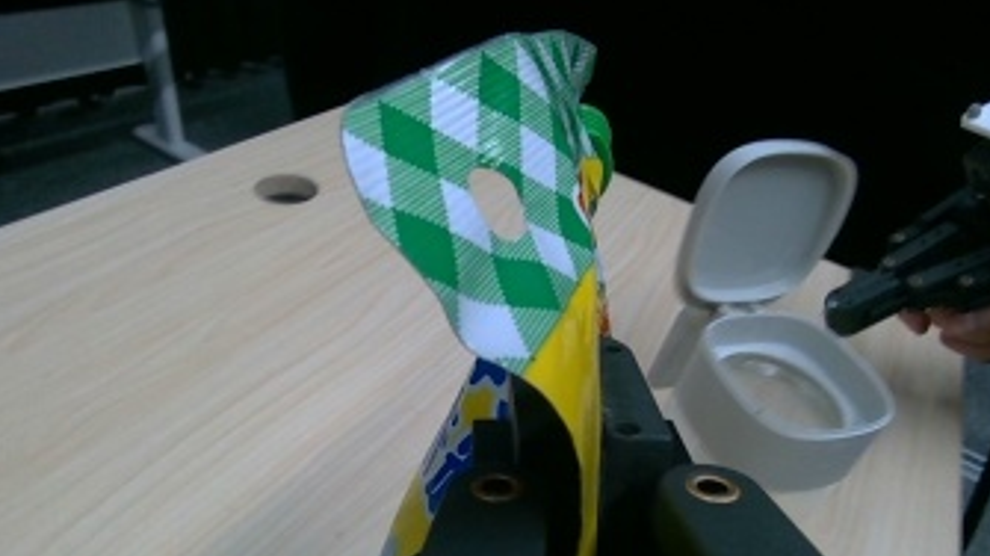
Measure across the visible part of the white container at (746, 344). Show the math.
Actual span: about 14.2 cm
Opposite edges: (733, 151), (785, 490)
Span in pixels = sqrt((785 - 733)^2 + (490 - 151)^2) = 343 px
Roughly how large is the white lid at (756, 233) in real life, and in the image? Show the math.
Actual span: about 7.9 cm
Opposite edges: (722, 302), (803, 141)
Span in pixels = sqrt((803 - 722)^2 + (302 - 141)^2) = 180 px
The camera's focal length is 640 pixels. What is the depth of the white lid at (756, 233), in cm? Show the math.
Depth = focal length * actual span / span in pixels = 640 * 7.9 / 180 = 28.1 cm
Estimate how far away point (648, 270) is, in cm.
51.0
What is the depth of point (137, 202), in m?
0.468
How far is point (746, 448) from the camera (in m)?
0.261
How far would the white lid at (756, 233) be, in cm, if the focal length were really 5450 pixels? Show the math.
Depth = focal length * actual span / span in pixels = 5450 * 7.9 / 180 = 239.2 cm
